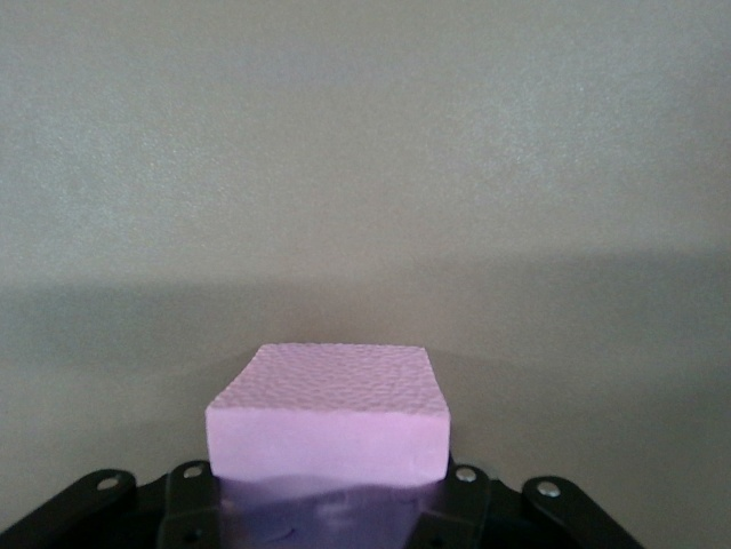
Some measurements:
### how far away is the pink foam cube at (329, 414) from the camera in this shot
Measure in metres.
About 0.10 m from the camera.

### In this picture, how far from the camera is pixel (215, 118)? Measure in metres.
0.15 m from the camera.

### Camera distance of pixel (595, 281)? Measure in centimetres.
Estimated at 16 cm.

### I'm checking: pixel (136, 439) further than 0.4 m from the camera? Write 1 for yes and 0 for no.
0

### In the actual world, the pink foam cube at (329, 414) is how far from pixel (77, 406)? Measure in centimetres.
Close to 12 cm.

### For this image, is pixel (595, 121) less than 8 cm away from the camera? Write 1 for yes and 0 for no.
0

